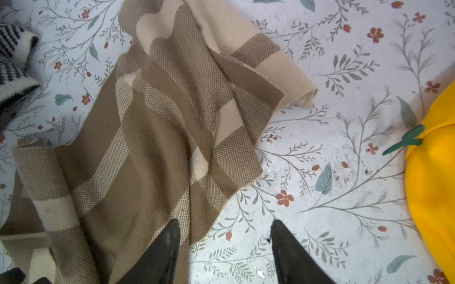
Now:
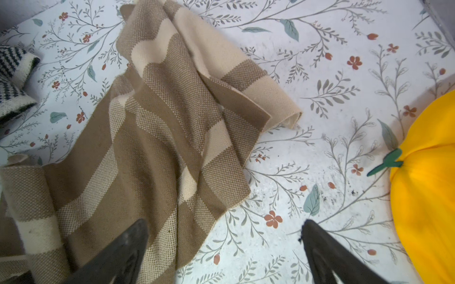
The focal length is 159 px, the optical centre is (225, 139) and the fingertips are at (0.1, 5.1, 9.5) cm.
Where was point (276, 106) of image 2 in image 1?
[290, 84]
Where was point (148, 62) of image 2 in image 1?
[154, 37]
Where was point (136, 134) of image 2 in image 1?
[145, 115]
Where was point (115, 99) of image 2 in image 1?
[121, 79]
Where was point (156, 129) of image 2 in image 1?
[166, 108]
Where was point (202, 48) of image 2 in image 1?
[210, 21]
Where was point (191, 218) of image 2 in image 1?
[203, 197]
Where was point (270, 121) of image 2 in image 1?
[284, 99]
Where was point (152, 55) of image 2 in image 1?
[158, 30]
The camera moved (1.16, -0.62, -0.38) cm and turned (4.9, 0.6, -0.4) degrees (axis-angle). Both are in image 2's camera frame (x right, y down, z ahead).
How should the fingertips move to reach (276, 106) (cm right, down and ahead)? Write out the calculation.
Same point in image 1: (290, 84)
Lens distortion: small
Without the rotation = (290, 84) rotated by (-4.9, -0.6, 0.4) degrees = (287, 99)
Shift in x = 287 - 276 = 11 px
Pixels from centre = 287 - 225 = 62 px
Depth = (focal length × move right - pixels from centre × move ahead) / shift = (159 × 1.16 - 62 × (-0.38)) / 11 = (184.44 - (-23.56)) / 11 = 208 / 11 = 18.9 cm
Right of the camera ≈ 6.0 cm
Down from the camera ≈ -3.6 cm
From the fingertips = (right, down, depth) - fingertips = (6.0, -3.6, 18.9) - (0.1, 5.1, 9.5) = (5.9, -8.7, 9.4) cm
Between the fingers? no
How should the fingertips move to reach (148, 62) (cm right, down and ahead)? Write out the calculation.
Same point in image 1: (154, 37)
Lens distortion: small
Without the rotation = (154, 37) rotated by (-4.9, -0.6, 0.4) degrees = (156, 54)
Shift in x = 156 - 148 = 8 px, too small to triangulate
Estimated depth ≈ 19.1 cm
Right of the camera ≈ -9.3 cm
Down from the camera ≈ -8.6 cm
From the fingertips = (right, down, depth) - fingertips = (-9.3, -8.6, 19.1) - (0.1, 5.1, 9.5) = (-9.4, -13.7, 9.6) cm
Between the fingers? no
